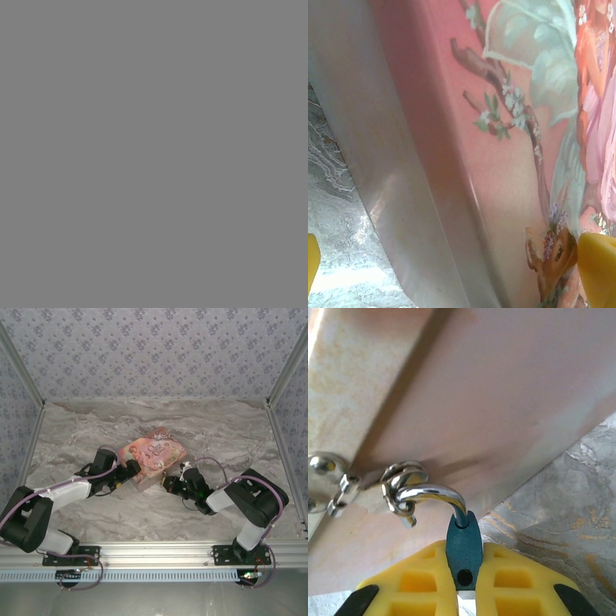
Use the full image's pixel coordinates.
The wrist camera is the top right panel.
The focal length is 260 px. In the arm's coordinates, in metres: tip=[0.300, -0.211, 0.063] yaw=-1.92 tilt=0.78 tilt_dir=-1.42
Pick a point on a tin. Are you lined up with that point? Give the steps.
Tin: at (490, 126)
Spot straight below the gripper: (444, 248)
Gap right in the picture ≈ -0.004 m
Gap up in the picture ≈ 0.044 m
Picture right, in the arm's axes = (cos(yaw), sin(yaw)) = (cos(-1.92), sin(-1.92)) = (-0.342, -0.940)
Picture up, in the arm's axes = (-sin(yaw), cos(yaw)) = (0.940, -0.342)
Move = gap right × picture right + gap up × picture up = -0.004 × (-0.342, -0.940) + 0.044 × (0.940, -0.342) = (0.043, -0.011) m
Target = tip + move = (0.300, -0.211) + (0.043, -0.011) = (0.343, -0.222) m
Distance to move = √(0.043² + (-0.011)²) = 0.044 m
Lined up (within 0.02 m)? 0.044 ≥ 0.02, so no
